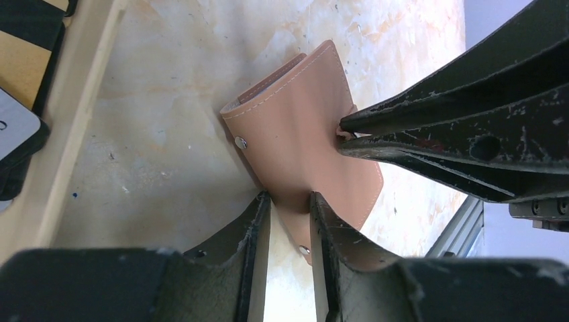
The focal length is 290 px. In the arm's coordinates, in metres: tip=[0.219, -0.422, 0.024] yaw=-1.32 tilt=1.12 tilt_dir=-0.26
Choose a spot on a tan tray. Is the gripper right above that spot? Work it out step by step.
Tan tray: at (30, 217)
Where the gripper would land: (289, 198)
Error right in the image ≈ -0.099 m
Error up in the image ≈ 0.000 m
Image right, in the arm's axes = (cos(yaw), sin(yaw)) = (cos(-1.32), sin(-1.32)) = (0.248, -0.969)
Image up, in the arm's axes = (-sin(yaw), cos(yaw)) = (0.969, 0.248)
Move = error right * image right + error up * image up = -0.099 * (0.248, -0.969) + 0.000 * (0.969, 0.248) = (-0.025, 0.096) m
Goal = tip + move = (0.219, -0.422) + (-0.025, 0.096) = (0.194, -0.326) m
Distance to move = sqrt((-0.025)^2 + 0.096^2) = 0.099 m
Lined up (within 0.02 m)? 0.099 >= 0.02, so no
